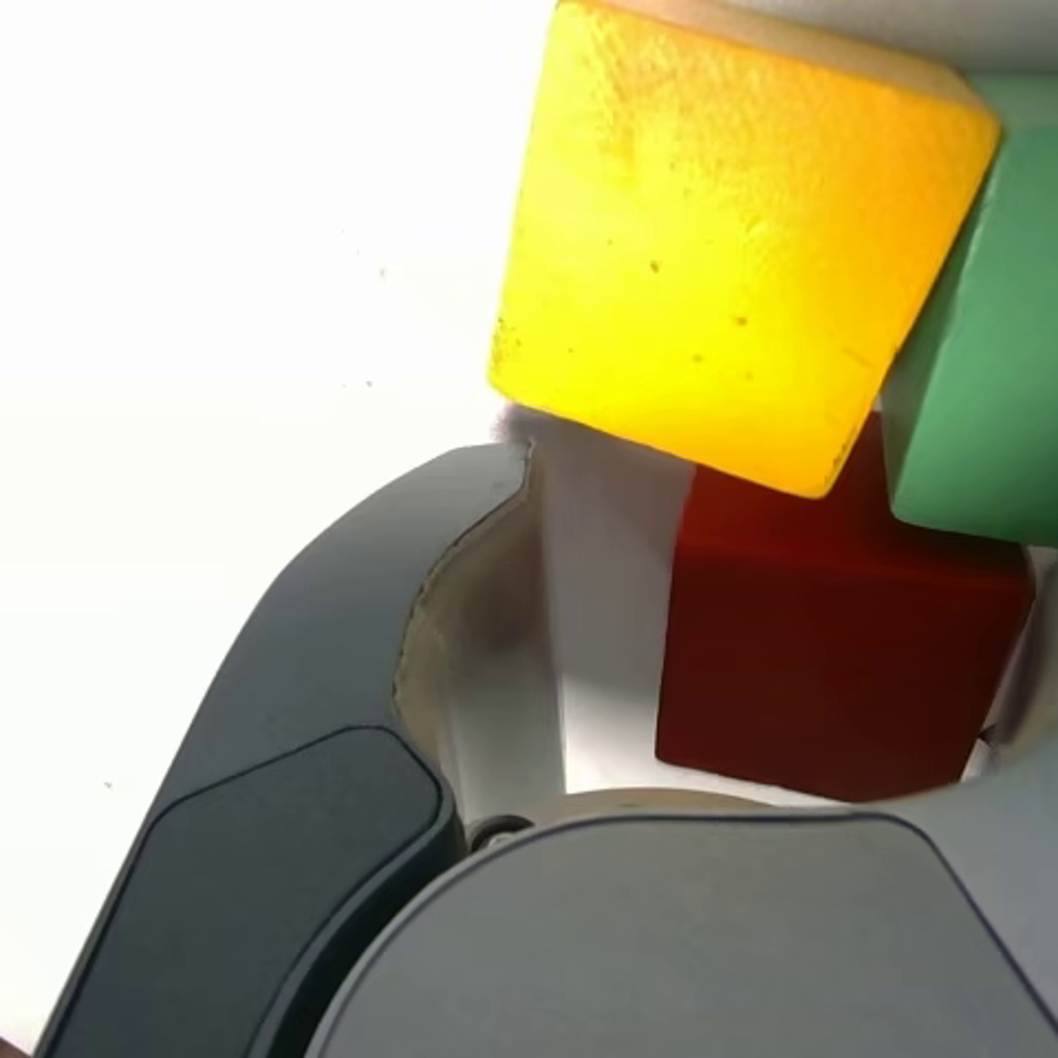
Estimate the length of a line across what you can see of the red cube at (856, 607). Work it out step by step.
Actual size ~ 3.8 cm
Endpoints: (674, 569), (1014, 641)
Size in the image = sqrt((1014 - 674)**2 + (641 - 569)**2) = 348 px
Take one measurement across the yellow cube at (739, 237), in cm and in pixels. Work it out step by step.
Actual size ~ 4.0 cm
Endpoints: (525, 165), (924, 299)
Size in the image = sqrt((924 - 525)**2 + (299 - 165)**2) = 421 px
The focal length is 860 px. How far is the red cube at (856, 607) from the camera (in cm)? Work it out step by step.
Depth = focal length * actual size / size in the image = 860 * 3.8 / 348 = 9.4 cm
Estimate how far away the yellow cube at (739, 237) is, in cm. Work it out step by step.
Depth = focal length * actual size / size in the image = 860 * 4.0 / 421 = 8.2 cm
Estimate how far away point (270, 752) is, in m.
0.074
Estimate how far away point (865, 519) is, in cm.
10.2
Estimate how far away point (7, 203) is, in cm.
15.0
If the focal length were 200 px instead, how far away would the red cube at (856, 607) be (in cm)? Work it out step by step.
Depth = focal length * actual size / size in the image = 200 * 3.8 / 348 = 2.2 cm
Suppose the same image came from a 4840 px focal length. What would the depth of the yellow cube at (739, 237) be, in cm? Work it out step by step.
Depth = focal length * actual size / size in the image = 4840 * 4.0 / 421 = 46.0 cm
